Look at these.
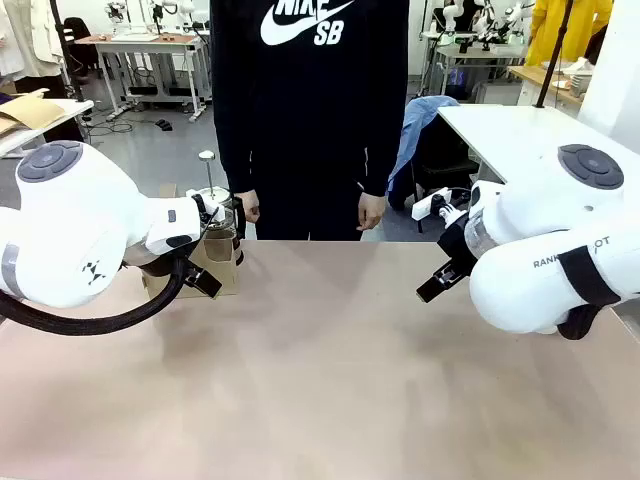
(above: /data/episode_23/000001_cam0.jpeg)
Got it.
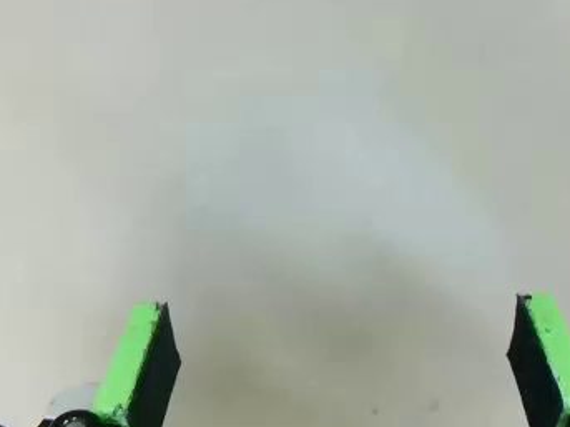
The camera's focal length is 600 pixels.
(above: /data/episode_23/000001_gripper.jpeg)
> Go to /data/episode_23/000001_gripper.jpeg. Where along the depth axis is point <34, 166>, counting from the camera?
24.3 cm.
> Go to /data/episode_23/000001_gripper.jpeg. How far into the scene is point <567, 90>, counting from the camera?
26.1 cm.
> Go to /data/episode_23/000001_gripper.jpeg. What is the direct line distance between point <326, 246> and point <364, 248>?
1.6 cm.
